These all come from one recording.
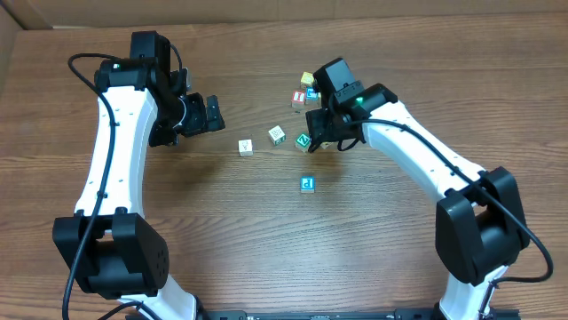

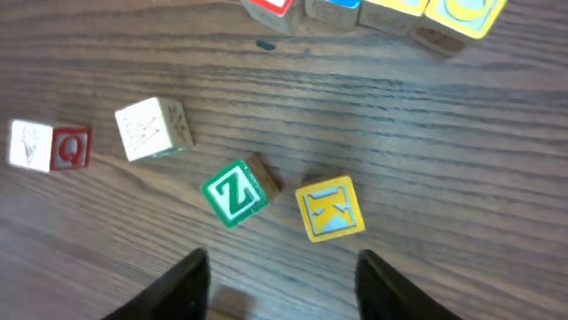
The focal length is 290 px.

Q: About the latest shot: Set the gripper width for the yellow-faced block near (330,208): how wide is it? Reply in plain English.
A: Looks like 0.029 m.
